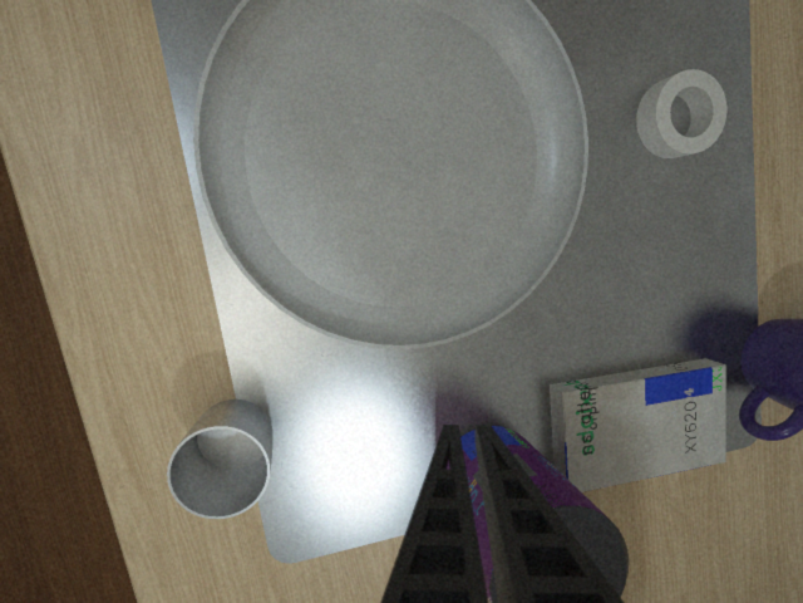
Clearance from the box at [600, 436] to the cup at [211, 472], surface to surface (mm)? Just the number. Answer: 190
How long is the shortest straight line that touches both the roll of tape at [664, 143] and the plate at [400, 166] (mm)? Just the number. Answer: 54
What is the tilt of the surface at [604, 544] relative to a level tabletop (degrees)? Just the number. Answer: 0
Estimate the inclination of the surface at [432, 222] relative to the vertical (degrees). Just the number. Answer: 90
